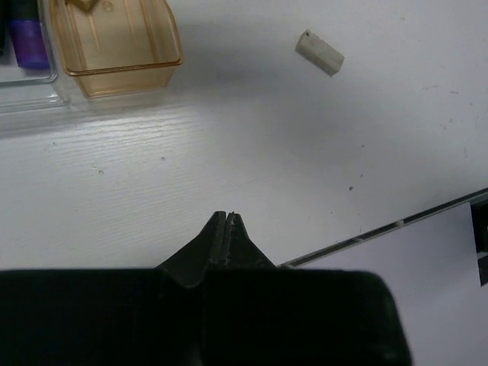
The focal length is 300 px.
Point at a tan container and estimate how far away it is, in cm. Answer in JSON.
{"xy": [120, 47], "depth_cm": 26.3}
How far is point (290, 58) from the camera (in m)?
0.320
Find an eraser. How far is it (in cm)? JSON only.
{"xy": [321, 53], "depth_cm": 32.0}
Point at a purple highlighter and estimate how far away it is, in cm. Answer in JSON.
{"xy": [24, 24], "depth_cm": 22.3}
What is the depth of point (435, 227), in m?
0.390
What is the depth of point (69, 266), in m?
0.250
